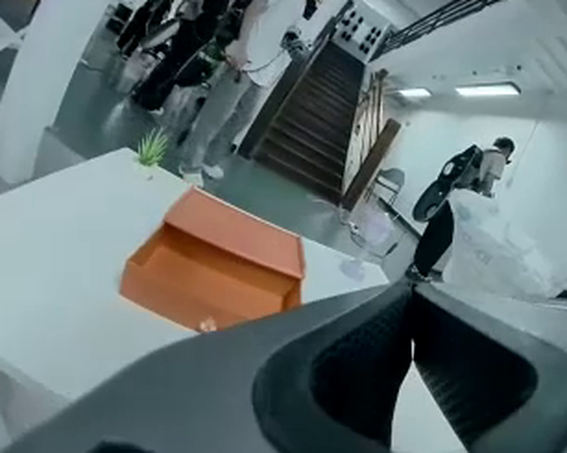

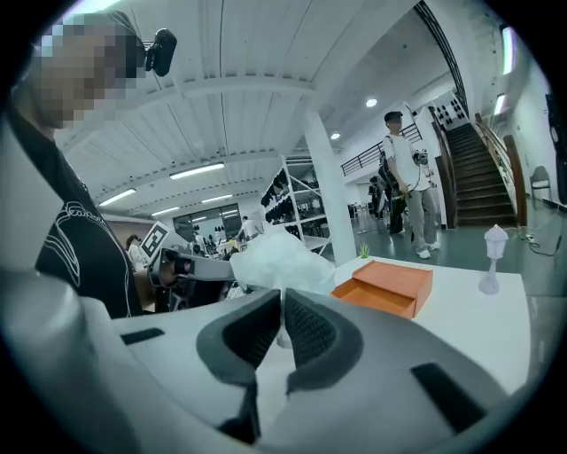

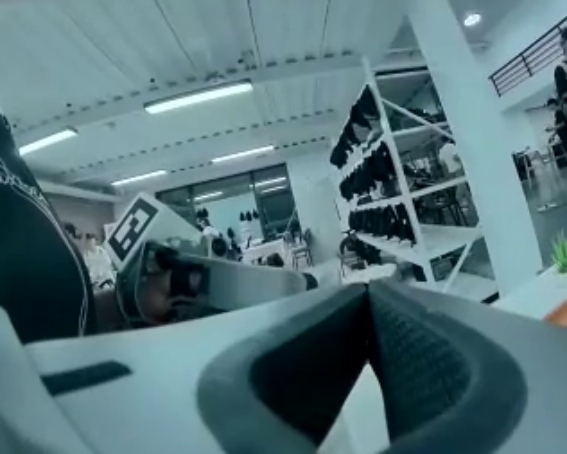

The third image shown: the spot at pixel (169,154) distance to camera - 487.6cm
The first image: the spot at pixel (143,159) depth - 64.6cm
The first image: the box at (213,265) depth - 50.7cm
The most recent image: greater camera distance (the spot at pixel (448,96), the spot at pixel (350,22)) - The spot at pixel (350,22)
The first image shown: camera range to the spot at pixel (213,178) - 240.9cm
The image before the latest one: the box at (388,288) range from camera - 30.4cm
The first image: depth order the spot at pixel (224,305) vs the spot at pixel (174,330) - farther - The spot at pixel (224,305)
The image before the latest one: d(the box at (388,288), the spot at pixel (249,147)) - 321.8cm
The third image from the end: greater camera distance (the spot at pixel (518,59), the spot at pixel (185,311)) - The spot at pixel (518,59)
